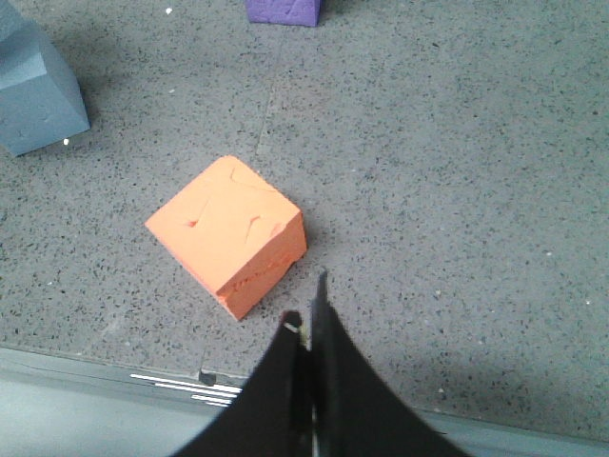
The Euclidean distance from the surface at (98,39) to the surface at (457,345) measures 374mm.
The camera sees the surface at (98,39) at a depth of 408mm.
The surface at (457,345) lies at roughly 273mm from the camera.
Seen from the camera, the surface at (199,206) lies at a depth of 258mm.
The nearer to the camera, of the surface at (125,254) and the surface at (413,77), is the surface at (125,254).
A straight line from the surface at (200,342) to the surface at (125,254) would be 81mm long.
The depth of the surface at (200,342) is 284mm.
